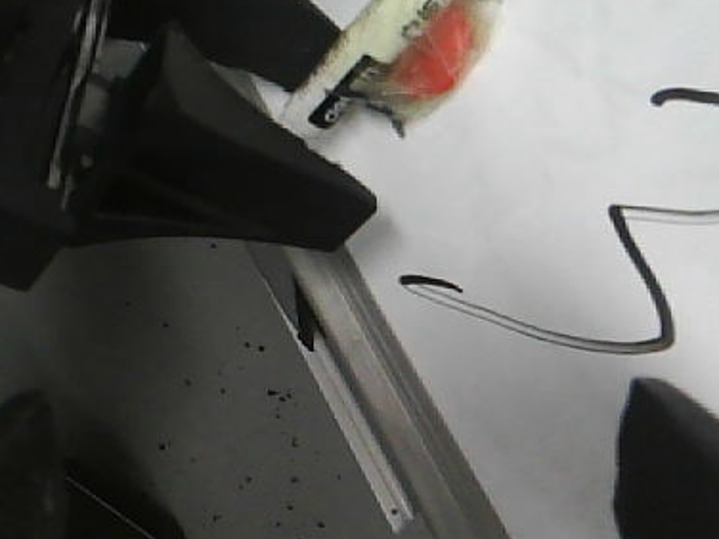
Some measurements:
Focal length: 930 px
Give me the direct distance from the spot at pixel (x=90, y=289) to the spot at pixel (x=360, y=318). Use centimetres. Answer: 97.1 cm
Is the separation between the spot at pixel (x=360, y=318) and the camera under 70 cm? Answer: yep
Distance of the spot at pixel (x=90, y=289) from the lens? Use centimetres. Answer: 118.8 cm
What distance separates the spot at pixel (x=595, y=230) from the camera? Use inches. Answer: 9.2 in
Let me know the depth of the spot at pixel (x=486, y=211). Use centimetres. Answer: 25.2 cm
